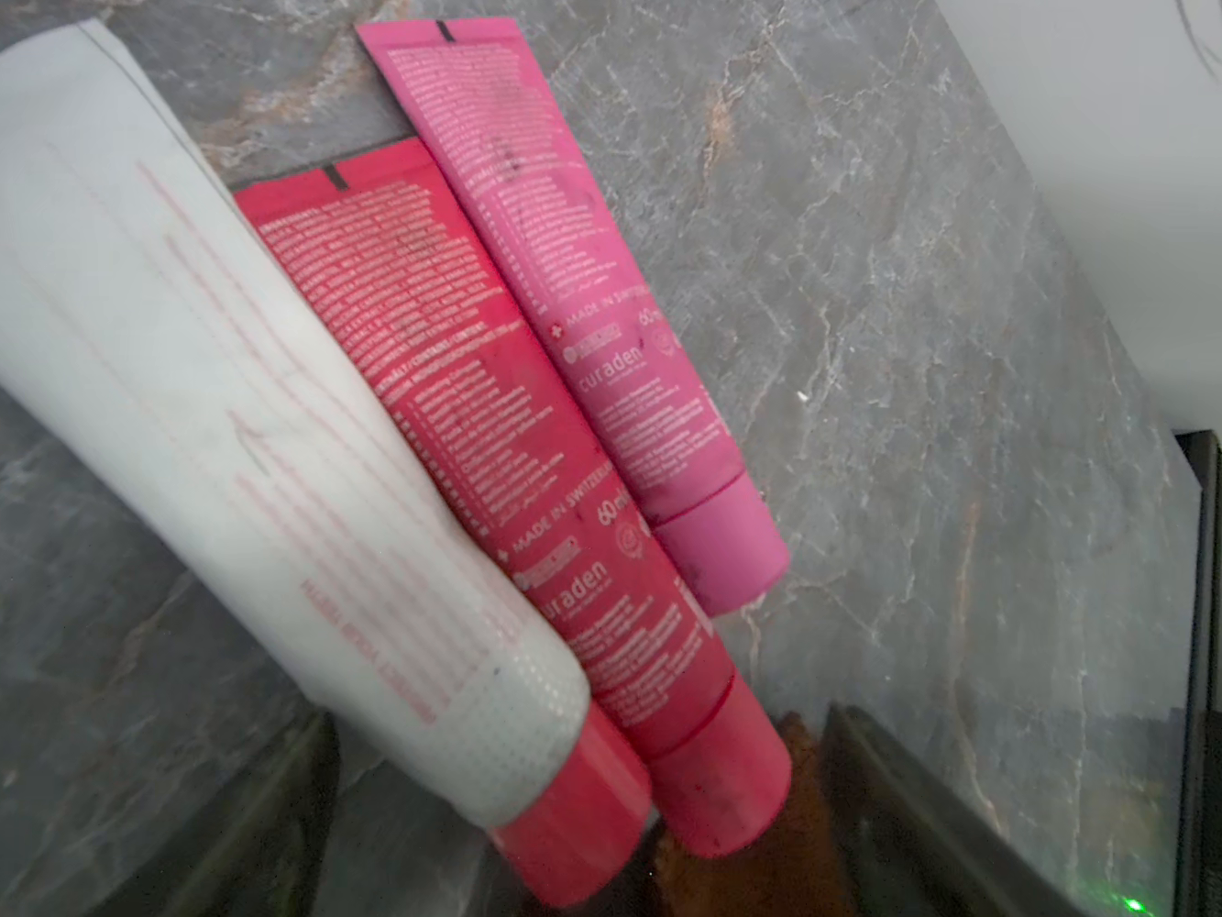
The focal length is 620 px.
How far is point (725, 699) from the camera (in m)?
0.122
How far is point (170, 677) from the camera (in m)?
0.099
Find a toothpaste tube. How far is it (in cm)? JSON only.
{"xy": [463, 70], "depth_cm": 15.1}
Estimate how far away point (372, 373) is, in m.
0.115
